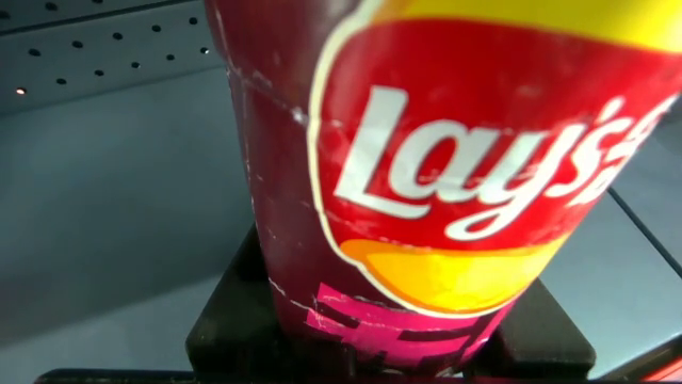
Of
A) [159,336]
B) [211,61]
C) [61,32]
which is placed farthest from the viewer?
[211,61]

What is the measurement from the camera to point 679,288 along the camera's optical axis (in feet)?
0.671

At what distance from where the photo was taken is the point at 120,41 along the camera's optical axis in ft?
0.765

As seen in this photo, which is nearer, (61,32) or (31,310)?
(31,310)

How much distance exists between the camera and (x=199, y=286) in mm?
194

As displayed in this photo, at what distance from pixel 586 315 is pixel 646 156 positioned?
0.460 ft

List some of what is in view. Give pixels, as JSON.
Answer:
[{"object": "can", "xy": [448, 160]}]

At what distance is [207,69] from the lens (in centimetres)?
26.9

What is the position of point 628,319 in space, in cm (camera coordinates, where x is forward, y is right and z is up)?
(19.3, 16.2, -6.8)

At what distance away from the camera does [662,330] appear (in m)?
0.193

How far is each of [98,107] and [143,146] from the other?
5.2 cm

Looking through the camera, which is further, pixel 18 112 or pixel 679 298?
pixel 18 112

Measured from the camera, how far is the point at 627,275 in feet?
0.673

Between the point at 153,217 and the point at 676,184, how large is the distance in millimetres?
350

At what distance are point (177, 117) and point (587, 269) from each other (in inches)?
11.18

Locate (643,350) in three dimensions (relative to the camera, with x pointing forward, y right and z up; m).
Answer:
(0.187, 0.164, -0.083)

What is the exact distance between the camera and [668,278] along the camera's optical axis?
0.207m

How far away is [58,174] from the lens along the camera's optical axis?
221 mm
